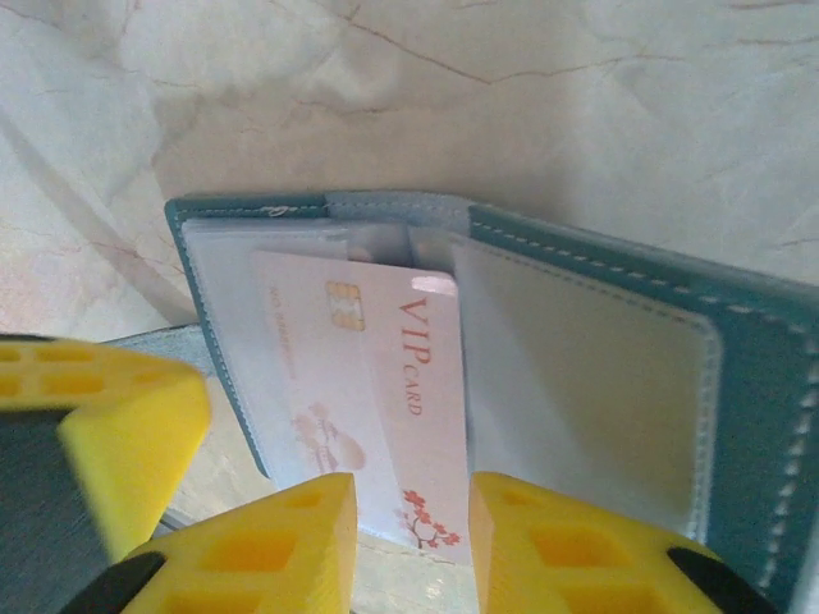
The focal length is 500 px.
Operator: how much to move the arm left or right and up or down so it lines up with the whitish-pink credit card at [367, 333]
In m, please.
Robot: 0.010 m left; 0.018 m up
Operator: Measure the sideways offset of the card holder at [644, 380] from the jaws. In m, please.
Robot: 0.039 m right
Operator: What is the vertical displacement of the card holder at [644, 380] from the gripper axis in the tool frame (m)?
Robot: 0.025 m up
